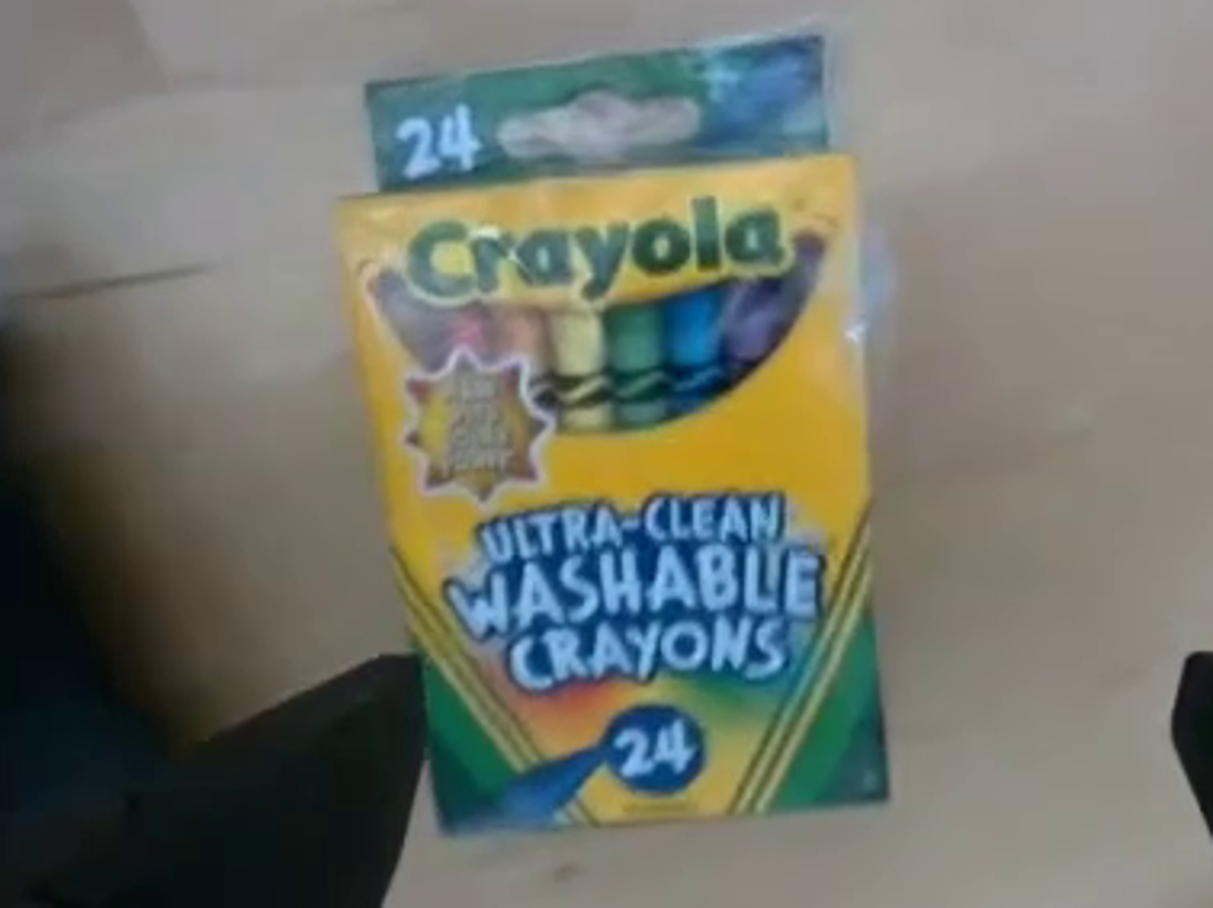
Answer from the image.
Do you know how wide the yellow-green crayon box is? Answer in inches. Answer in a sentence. From the image, the width of the yellow-green crayon box is estimated at 3 inches.
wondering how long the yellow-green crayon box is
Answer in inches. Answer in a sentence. Measured along its longest side, the yellow-green crayon box is about 5 inches.
